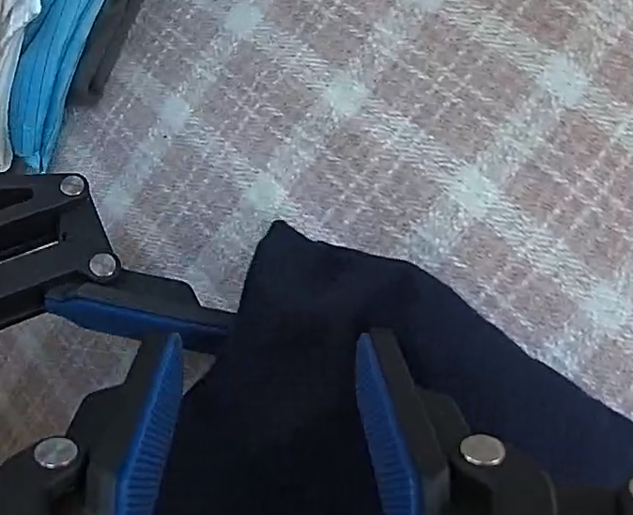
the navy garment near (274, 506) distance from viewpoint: 149 millimetres
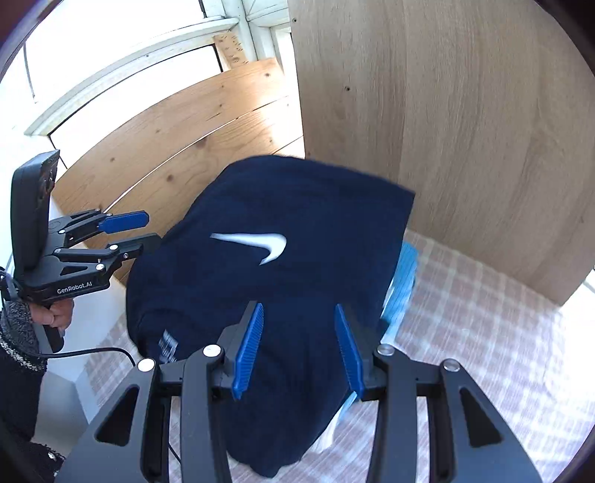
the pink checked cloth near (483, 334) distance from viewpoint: 206 millimetres
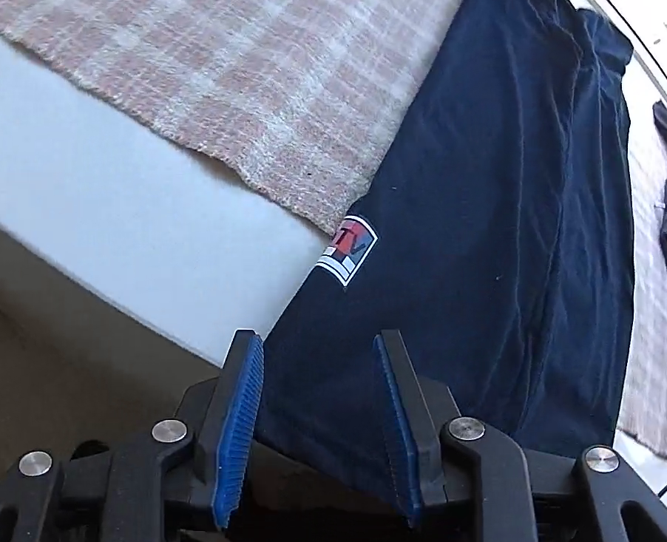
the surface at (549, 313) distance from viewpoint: 249 millimetres
